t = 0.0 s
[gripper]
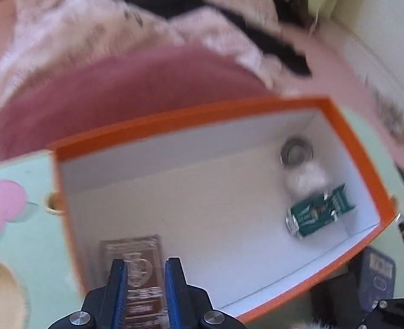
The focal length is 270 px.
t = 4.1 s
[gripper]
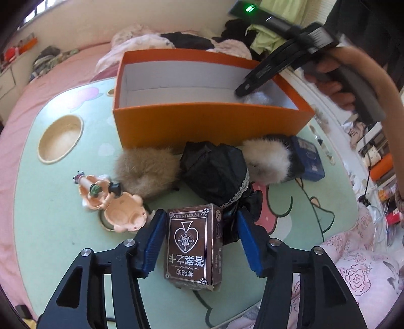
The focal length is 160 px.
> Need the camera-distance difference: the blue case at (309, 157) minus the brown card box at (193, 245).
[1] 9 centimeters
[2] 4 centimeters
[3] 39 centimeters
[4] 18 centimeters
1
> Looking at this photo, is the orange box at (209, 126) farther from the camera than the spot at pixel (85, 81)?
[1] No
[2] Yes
1
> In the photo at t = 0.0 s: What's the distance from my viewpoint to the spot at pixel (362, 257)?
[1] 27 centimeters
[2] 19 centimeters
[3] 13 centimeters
2
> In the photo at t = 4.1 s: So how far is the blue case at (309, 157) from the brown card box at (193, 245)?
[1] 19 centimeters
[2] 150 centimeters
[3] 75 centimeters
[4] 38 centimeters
1
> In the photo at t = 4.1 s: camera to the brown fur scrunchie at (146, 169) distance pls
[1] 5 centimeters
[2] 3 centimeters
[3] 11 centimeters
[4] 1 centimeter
3
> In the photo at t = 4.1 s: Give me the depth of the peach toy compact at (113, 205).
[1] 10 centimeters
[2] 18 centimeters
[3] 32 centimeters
1
